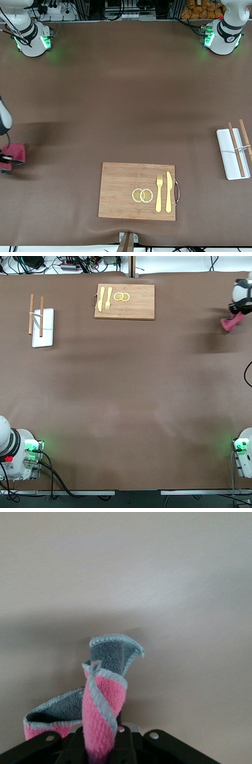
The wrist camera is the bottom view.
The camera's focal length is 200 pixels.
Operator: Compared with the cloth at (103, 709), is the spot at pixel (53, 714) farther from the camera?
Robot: Yes
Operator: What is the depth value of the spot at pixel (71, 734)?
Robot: 4.8 inches
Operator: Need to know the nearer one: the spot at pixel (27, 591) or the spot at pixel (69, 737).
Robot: The spot at pixel (69, 737)
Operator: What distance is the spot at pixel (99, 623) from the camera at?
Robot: 6.5 inches
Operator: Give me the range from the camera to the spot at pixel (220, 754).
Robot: 7.3 inches
